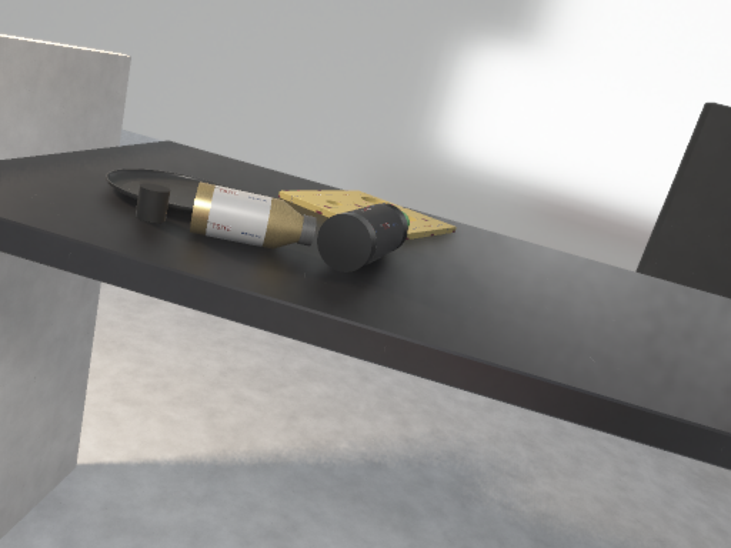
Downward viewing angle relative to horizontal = 17°
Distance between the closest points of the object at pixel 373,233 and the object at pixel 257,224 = 0.004 meters
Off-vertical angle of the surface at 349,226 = 0°
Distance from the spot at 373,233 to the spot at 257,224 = 0.111 meters
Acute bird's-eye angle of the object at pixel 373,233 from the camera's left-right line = 69°
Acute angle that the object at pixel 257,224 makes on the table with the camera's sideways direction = 9°
